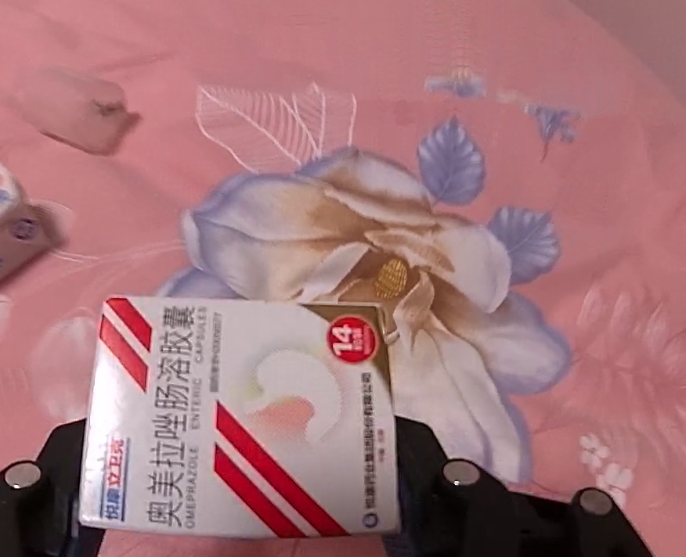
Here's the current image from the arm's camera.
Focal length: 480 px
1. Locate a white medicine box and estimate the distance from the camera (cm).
(242, 419), 7.7 centimetres
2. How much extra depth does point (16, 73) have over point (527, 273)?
about 5.0 centimetres
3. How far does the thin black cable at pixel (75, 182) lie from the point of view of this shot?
not visible
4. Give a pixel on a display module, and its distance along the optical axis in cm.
not in frame
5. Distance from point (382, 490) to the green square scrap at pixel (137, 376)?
not found
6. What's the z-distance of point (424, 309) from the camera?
about 23.4 centimetres
